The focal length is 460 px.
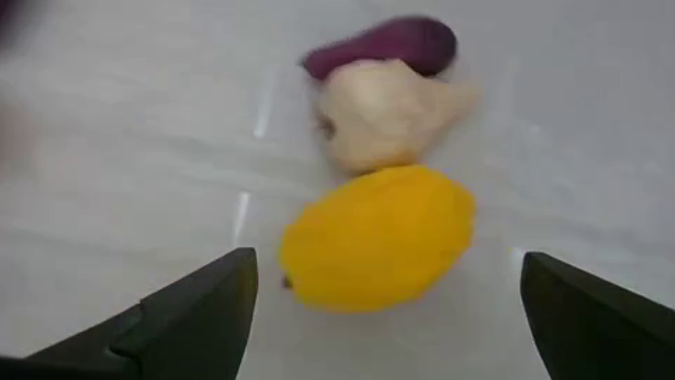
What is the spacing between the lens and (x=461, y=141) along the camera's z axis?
194mm

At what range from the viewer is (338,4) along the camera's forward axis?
201mm

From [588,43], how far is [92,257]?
0.231 meters

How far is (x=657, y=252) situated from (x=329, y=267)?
14.4cm

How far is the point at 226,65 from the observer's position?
0.196 metres

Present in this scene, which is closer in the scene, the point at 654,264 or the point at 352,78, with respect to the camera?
the point at 352,78

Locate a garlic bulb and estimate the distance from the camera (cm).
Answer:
[384, 115], 16.1 cm

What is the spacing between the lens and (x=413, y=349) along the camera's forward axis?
183 mm

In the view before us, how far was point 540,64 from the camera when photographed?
0.652ft

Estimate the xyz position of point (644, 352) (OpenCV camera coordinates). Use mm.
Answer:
(46, 24, 67)

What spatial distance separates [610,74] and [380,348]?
156 millimetres

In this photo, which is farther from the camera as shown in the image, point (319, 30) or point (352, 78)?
point (319, 30)

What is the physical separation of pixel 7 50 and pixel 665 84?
28.7 cm

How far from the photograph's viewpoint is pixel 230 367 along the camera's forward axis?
0.090 meters

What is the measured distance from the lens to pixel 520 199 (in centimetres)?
19.1

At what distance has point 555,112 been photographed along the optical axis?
0.196 m

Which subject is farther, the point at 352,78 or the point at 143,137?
the point at 143,137

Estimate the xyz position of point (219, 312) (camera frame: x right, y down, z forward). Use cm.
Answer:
(-2.1, 2.2, 8.3)
